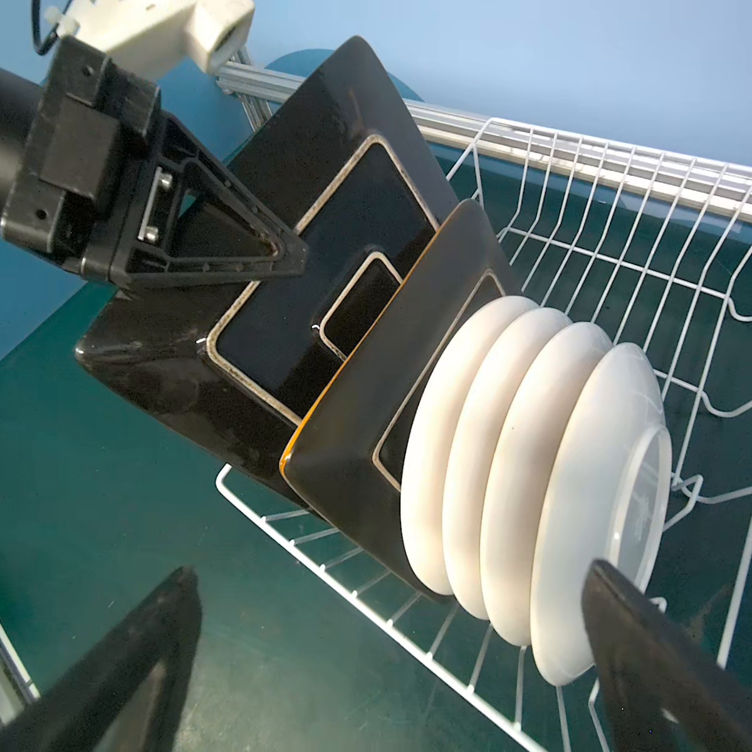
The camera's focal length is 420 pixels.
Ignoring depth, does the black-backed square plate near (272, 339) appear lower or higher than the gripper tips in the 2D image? higher
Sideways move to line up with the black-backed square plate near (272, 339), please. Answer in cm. left: 5.3
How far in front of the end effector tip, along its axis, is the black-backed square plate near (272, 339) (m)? 0.132
